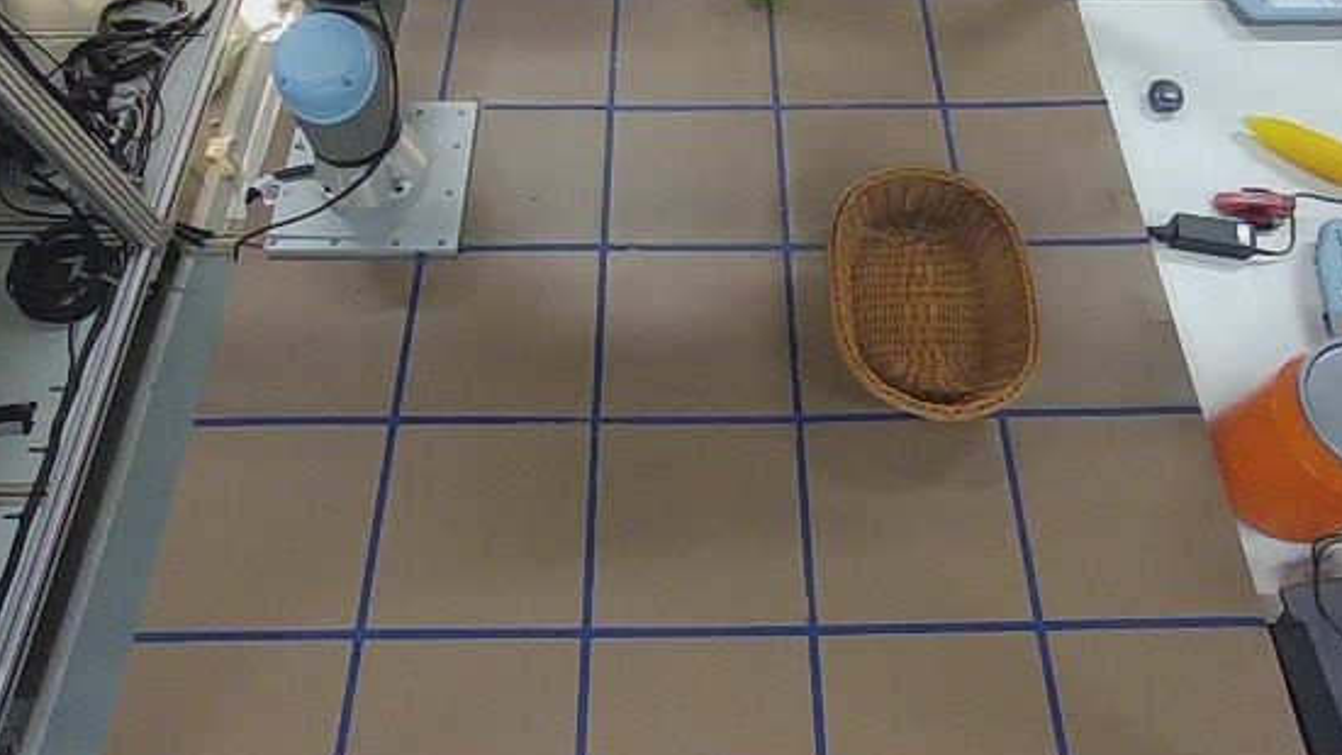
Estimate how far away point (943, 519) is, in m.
1.001
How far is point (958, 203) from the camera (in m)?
1.157
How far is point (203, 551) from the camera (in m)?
0.989
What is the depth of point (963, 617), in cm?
94.9
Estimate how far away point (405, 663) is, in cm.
93.3
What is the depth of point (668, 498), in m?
1.020
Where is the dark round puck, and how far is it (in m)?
(1162, 96), 1.387 m
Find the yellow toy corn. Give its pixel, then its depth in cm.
(1331, 161), 129.6 cm
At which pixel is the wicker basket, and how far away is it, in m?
(936, 315), 1.111 m
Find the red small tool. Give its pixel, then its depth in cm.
(1255, 205), 127.3 cm
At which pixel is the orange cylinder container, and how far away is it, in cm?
(1340, 434), 91.2 cm
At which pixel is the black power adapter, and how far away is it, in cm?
(1201, 232), 125.7 cm
